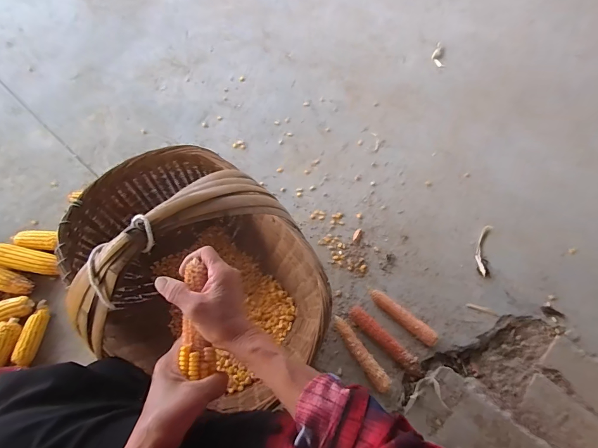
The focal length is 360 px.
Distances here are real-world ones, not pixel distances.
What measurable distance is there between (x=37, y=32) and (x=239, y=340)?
4.952ft

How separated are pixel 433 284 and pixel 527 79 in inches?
33.80

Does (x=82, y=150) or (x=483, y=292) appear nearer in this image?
(x=483, y=292)

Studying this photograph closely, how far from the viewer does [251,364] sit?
371mm

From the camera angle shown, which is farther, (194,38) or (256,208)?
(194,38)

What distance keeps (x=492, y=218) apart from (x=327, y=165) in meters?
0.483

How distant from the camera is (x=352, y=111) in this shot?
116.6 centimetres

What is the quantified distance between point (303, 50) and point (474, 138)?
2.162 ft

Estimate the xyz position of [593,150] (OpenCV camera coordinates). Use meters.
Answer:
(0.978, -0.245, 1.188)

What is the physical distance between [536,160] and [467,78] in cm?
36.3

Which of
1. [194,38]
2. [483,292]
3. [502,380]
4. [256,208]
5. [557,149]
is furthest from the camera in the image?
[194,38]

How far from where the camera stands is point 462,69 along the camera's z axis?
4.091 ft

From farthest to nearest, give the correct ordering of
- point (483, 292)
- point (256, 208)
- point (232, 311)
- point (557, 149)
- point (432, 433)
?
point (557, 149), point (483, 292), point (432, 433), point (256, 208), point (232, 311)

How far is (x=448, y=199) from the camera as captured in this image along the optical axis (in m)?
1.028

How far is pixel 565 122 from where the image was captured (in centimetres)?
118.3

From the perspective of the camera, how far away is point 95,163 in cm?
102.1

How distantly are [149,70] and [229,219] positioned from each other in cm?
67.6

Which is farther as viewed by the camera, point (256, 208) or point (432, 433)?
point (432, 433)

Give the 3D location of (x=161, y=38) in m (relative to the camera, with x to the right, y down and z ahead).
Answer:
(-0.493, -0.664, 1.283)

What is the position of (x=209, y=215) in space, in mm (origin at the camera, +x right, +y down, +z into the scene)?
(-132, -13, 532)

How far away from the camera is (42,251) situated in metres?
0.856

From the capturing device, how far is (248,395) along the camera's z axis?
68.4 cm

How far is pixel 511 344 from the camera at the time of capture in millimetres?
861
